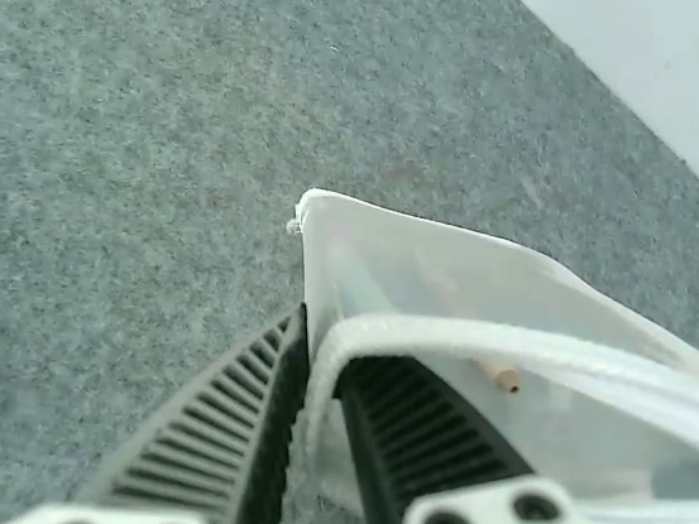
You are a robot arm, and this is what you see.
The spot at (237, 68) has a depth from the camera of 29.6 cm.
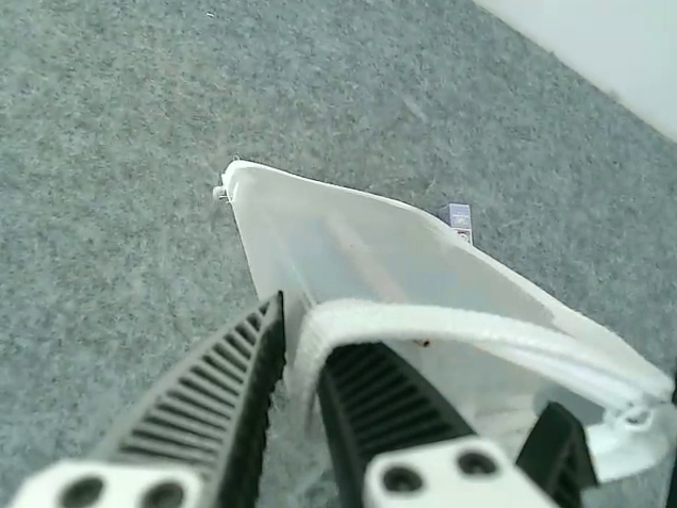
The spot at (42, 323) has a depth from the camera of 26.3 cm.
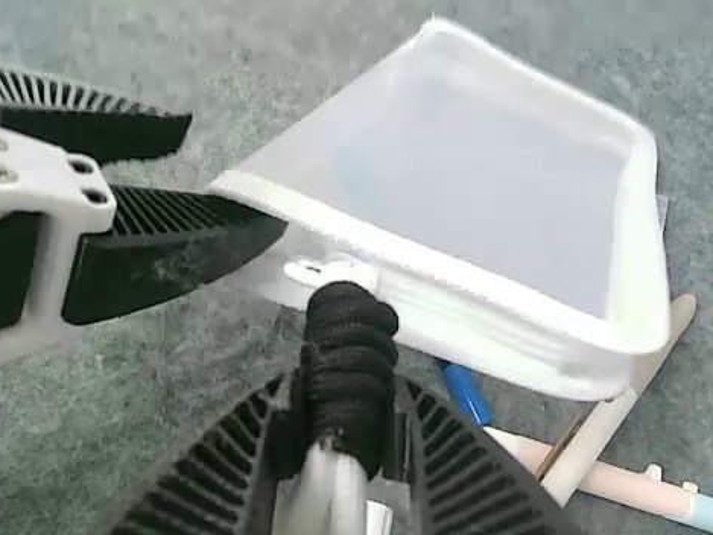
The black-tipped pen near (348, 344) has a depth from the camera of 13.6 cm.
